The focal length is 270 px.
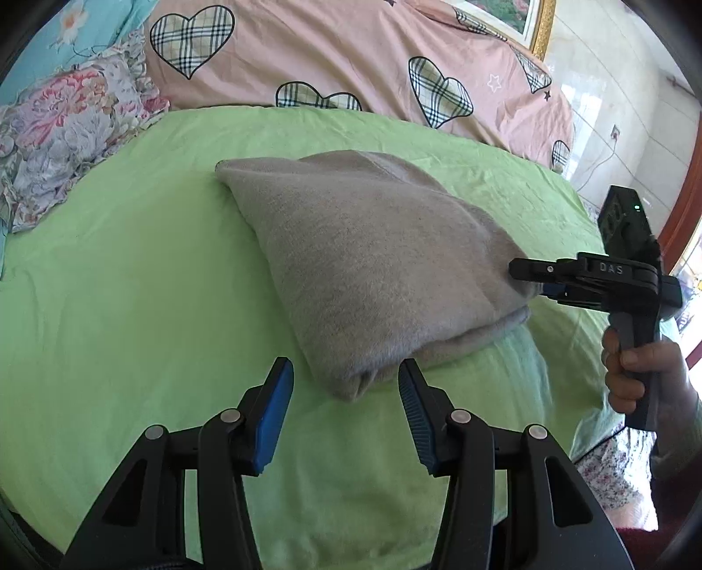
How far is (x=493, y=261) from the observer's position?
209 mm

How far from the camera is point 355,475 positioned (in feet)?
0.413

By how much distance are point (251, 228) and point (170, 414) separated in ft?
0.585

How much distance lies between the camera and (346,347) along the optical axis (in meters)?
0.141

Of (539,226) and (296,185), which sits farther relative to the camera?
(539,226)

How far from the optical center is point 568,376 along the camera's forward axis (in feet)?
0.641

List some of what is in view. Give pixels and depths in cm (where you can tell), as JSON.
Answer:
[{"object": "folded grey-beige knit garment", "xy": [372, 262], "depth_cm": 16.7}, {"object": "green sheet", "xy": [132, 284], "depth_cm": 17.4}, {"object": "floral pillow", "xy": [66, 131]}]

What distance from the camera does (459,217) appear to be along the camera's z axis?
0.223 m

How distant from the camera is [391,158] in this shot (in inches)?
12.19

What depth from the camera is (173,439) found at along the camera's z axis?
0.219ft

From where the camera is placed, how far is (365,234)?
180 millimetres

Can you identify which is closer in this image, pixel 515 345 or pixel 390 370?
pixel 390 370

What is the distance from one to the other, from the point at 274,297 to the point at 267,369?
0.057 meters

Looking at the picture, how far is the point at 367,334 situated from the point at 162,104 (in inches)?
26.20

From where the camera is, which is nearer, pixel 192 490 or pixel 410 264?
pixel 192 490

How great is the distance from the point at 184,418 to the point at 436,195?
270mm

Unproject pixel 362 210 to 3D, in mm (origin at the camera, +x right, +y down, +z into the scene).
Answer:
(13, -64, 196)

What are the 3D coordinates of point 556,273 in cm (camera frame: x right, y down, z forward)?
(17.7, -1.8, 17.7)
